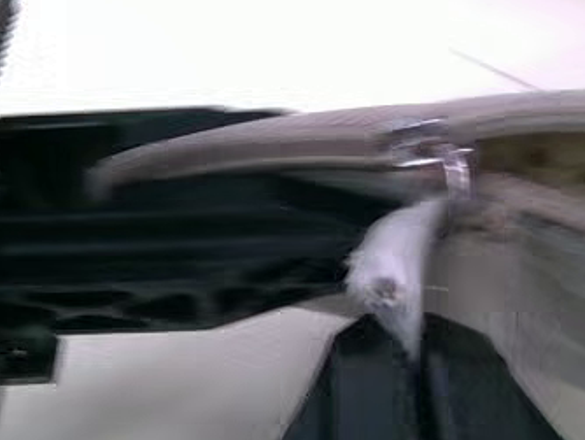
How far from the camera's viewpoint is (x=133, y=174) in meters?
0.108

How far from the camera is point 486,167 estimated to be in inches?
3.40

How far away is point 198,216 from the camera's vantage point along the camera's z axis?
0.102 m

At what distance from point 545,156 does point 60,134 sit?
0.250ft

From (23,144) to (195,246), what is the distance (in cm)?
3.7

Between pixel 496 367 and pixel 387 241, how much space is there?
0.019 metres

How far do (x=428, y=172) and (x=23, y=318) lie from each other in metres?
0.074

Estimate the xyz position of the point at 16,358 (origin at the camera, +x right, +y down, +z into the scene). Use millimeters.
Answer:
(-49, 25, 123)

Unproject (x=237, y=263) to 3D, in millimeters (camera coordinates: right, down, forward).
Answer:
(-8, 6, 102)

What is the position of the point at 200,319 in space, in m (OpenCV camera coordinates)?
(-0.015, 0.016, 0.114)

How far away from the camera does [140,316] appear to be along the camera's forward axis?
115 mm

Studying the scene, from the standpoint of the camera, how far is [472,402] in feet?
0.220

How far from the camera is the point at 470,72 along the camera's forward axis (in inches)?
11.99

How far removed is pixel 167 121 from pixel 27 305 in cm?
3.8

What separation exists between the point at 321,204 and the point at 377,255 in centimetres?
2.0

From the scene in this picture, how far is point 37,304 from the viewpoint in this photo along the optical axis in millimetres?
114

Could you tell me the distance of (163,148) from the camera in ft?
0.346

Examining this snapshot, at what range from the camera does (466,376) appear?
7.0 centimetres
